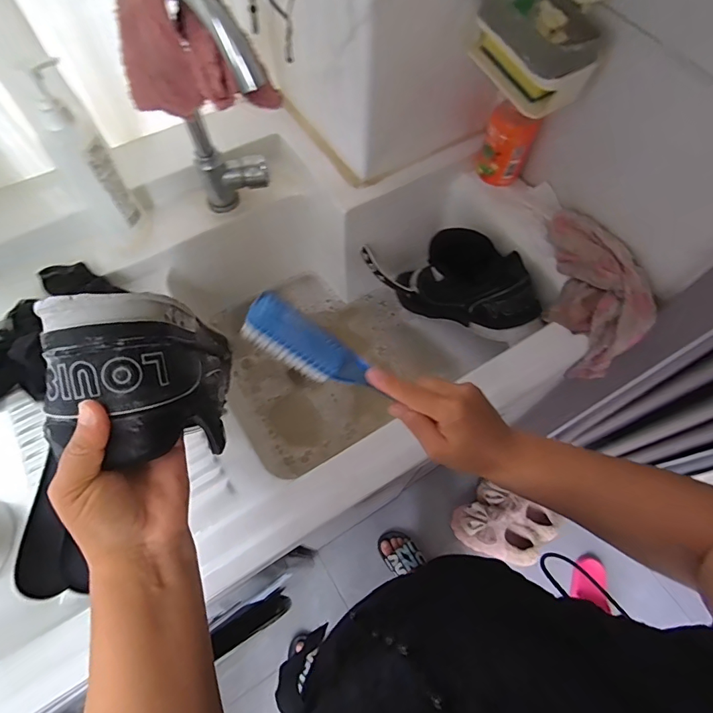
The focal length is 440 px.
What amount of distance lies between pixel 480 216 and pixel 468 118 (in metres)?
0.132

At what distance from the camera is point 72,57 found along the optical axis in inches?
23.12

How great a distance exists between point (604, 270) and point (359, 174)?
350mm

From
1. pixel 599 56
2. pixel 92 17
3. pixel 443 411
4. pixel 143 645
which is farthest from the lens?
pixel 92 17

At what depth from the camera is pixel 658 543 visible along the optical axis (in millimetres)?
345

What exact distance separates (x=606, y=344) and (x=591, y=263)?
10.9 cm

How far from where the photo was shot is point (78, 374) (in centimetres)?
26.5

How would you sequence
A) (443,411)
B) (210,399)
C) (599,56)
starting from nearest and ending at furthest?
(210,399) → (443,411) → (599,56)

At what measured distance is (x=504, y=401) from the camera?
24.03 inches

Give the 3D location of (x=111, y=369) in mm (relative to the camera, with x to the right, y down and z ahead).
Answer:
(-149, 8, 267)

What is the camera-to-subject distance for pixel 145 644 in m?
0.264

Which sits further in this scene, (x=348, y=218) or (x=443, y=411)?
(x=348, y=218)

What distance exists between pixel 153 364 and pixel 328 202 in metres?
0.432

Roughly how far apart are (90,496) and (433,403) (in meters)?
0.255

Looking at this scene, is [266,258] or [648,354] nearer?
[266,258]

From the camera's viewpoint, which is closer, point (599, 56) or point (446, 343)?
point (599, 56)

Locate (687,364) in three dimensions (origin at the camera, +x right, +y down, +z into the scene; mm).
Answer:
(792, 20, 1047)

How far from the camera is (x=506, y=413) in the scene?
60.9 cm

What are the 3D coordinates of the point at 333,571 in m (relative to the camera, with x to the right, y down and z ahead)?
(-0.065, 0.603, 1.224)

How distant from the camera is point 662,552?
13.63 inches

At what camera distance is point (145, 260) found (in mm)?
604

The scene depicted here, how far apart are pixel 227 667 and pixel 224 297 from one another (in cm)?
91.9

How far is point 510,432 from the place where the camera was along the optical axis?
1.314 ft
